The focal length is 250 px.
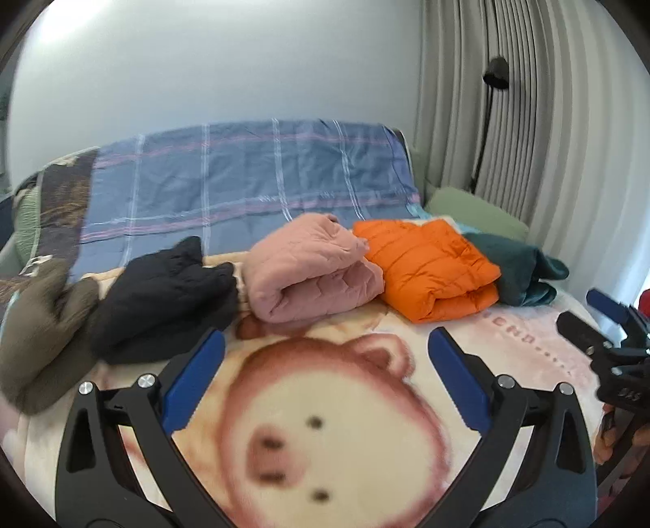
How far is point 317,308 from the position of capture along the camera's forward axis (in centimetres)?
38.3

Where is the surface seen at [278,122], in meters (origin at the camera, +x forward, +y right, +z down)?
(0.986, -0.210, -0.600)

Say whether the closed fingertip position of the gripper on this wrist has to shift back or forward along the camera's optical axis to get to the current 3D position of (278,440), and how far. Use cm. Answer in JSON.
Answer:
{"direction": "forward", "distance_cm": 8.3}

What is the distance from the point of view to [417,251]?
43.5 cm

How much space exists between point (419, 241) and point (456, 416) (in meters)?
0.328

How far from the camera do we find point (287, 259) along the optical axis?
0.368m

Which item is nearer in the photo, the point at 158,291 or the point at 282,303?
the point at 158,291

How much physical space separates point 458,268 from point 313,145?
0.880m

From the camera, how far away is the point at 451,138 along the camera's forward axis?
1.197 metres

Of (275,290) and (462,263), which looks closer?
(275,290)

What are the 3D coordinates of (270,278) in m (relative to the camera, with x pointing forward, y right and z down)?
(0.351, -0.078, 0.030)

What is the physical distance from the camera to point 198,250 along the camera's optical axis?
397 millimetres

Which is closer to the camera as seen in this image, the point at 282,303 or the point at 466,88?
the point at 282,303

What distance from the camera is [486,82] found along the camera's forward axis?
720 mm

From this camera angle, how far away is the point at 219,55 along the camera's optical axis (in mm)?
824

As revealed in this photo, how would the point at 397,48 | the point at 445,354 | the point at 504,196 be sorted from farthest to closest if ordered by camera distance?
the point at 397,48 > the point at 504,196 > the point at 445,354

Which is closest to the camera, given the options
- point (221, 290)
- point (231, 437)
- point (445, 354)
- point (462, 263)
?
point (445, 354)

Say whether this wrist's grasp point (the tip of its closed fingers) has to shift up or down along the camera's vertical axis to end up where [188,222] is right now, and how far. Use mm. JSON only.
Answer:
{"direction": "up", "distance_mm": 166}

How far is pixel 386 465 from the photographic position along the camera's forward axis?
18.6cm

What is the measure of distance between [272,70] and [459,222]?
1.160 m

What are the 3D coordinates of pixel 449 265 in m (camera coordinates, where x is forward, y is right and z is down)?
(0.378, 0.205, 0.013)

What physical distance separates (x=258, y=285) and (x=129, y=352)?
0.220 metres

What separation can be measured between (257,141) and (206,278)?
32.75 inches

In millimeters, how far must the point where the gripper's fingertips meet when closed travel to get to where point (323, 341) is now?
233

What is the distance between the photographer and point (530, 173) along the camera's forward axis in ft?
2.591

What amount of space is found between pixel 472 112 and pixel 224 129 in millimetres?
1274

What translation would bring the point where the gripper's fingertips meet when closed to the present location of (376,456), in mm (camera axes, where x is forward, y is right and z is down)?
(66, 54, 174)
